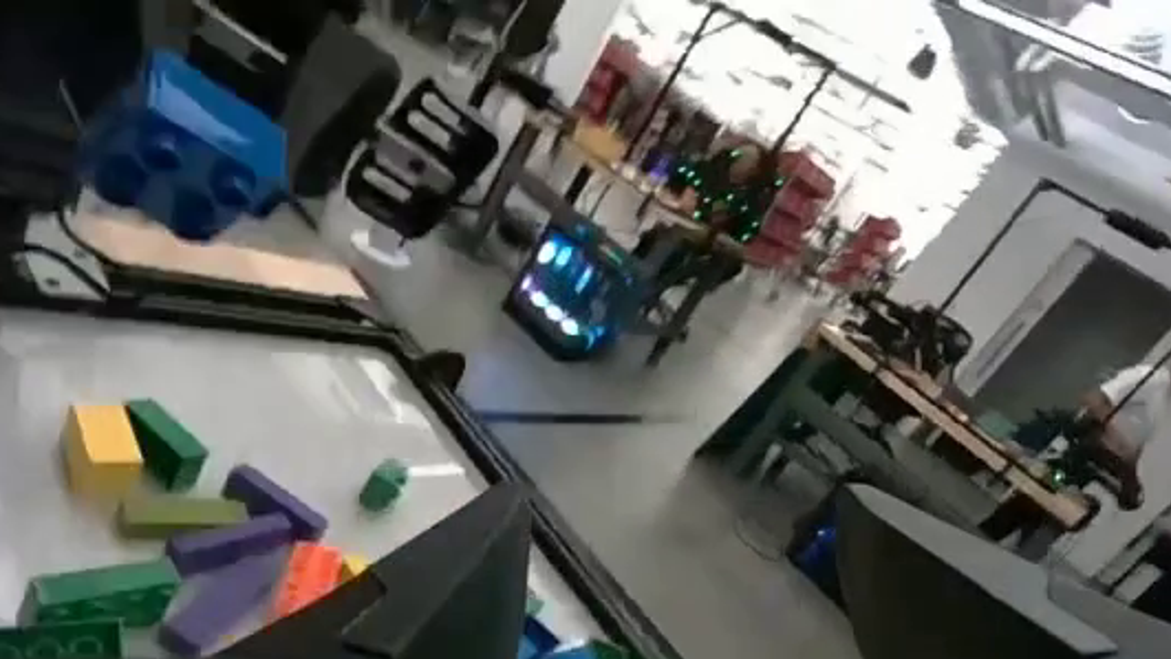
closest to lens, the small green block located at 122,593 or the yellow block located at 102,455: The small green block
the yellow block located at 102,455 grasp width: 5 cm
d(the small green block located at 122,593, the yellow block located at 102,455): 12 cm
